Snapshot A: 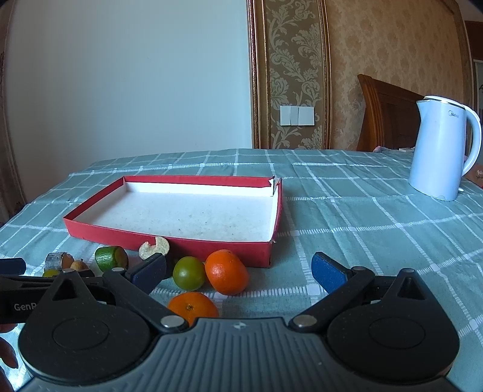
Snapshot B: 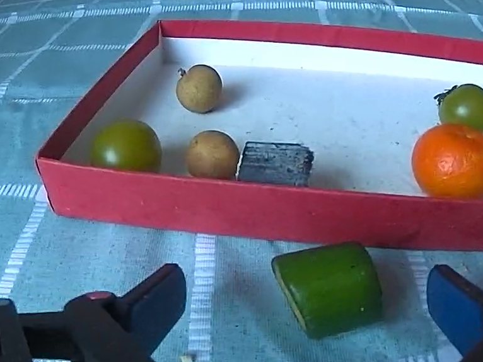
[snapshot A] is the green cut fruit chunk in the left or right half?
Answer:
Left.
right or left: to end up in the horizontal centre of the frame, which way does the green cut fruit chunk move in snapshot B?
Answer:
Left.
